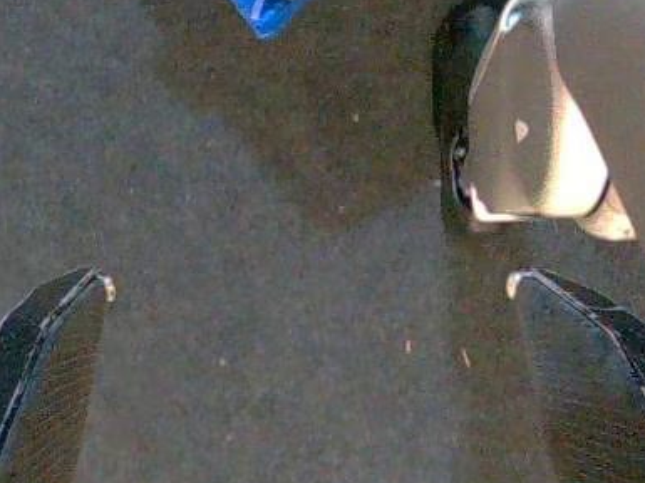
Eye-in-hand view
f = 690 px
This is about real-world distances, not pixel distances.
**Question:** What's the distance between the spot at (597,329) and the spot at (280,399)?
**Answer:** Around 0.593 meters.

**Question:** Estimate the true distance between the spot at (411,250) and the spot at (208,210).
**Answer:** approx 0.184 meters

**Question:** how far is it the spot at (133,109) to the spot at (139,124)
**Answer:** Roughly 0.014 meters.

